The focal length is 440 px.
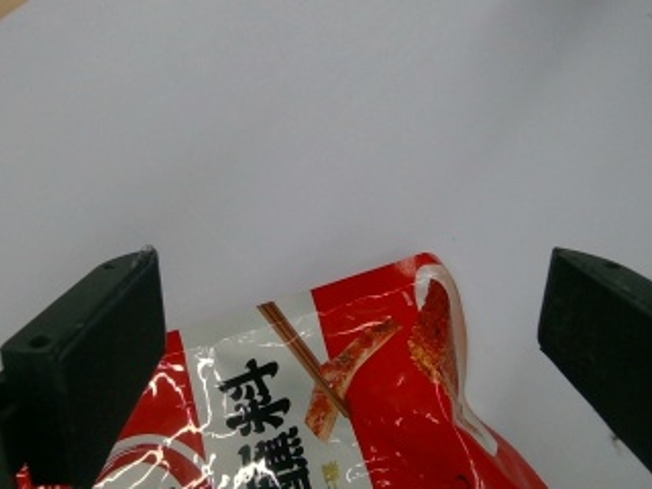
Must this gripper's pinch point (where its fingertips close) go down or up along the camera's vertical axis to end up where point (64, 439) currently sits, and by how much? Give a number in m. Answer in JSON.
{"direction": "down", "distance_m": 0.021}

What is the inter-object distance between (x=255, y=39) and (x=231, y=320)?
18.5cm

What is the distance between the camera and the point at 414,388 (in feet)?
0.513

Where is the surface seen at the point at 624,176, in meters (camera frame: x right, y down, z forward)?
(0.145, -0.033, 0.221)

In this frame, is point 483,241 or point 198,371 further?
point 483,241

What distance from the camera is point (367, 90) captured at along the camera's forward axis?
25.3 cm

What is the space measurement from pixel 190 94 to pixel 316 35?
0.087 meters

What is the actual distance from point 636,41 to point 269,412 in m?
0.285

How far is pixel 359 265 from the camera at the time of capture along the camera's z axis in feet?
0.675

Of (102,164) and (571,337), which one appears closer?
(571,337)

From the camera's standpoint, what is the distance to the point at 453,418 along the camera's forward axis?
0.151 m

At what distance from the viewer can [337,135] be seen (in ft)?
0.786

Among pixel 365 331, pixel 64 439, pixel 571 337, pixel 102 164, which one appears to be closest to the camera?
pixel 64 439

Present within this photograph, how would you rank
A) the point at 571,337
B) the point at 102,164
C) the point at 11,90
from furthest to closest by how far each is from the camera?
the point at 11,90, the point at 102,164, the point at 571,337

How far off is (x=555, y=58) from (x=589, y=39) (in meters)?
0.026

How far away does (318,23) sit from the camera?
0.280 metres

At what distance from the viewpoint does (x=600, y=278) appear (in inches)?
3.20

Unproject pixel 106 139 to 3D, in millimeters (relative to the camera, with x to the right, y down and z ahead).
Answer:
(-125, -60, 246)

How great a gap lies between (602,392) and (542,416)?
0.106 meters

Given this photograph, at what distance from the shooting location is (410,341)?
16.5 centimetres

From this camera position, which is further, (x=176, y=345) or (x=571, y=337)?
(x=176, y=345)

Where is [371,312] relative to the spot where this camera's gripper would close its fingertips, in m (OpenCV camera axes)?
(0.014, 0.019, 0.062)

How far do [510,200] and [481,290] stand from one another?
0.050m

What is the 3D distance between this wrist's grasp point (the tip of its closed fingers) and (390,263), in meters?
0.076

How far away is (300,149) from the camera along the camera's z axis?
0.776ft

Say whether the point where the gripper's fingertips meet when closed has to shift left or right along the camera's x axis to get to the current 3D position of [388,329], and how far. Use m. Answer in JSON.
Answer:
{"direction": "right", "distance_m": 0.020}

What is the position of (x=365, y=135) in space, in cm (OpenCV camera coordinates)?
(2.1, -5.9, 23.9)
